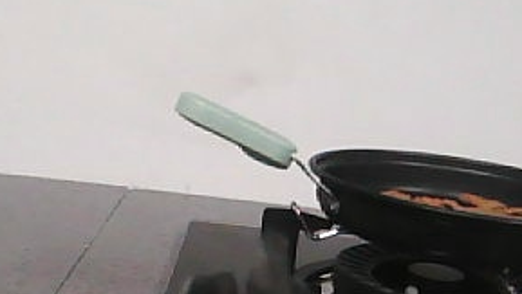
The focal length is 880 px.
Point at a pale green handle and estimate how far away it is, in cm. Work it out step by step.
Location: (262, 143)
Opposite edges: (177, 101), (293, 159)
Span in the image = √((293 − 177)² + (159 − 101)²) = 130 px
Actual span ≈ 6.4 cm
Distance from the camera = focal length × actual span / span in the image = 880 × 6.4 / 130 = 43.3 cm
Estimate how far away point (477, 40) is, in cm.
72.6
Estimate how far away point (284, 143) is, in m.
0.434
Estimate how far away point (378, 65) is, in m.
0.732
